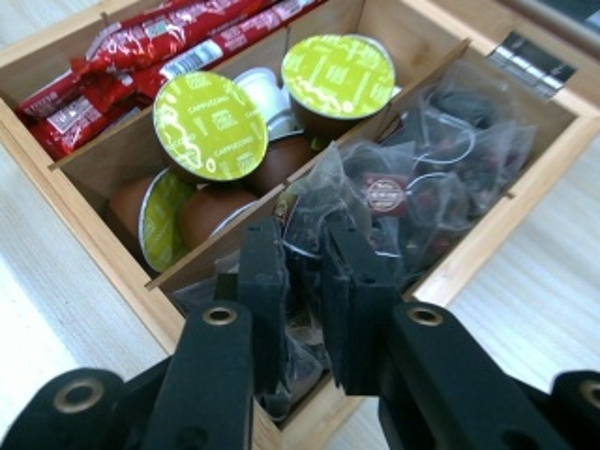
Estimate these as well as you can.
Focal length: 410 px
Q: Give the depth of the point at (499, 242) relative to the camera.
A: Somewhere near 0.175 meters.
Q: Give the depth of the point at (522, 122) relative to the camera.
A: Somewhere near 0.233 meters.
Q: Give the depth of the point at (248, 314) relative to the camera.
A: Somewhere near 0.072 meters.
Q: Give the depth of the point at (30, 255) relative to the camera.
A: Somewhere near 0.218 meters.
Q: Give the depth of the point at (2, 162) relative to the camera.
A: Somewhere near 0.242 meters.
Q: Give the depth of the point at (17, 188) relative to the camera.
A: Somewhere near 0.235 meters.
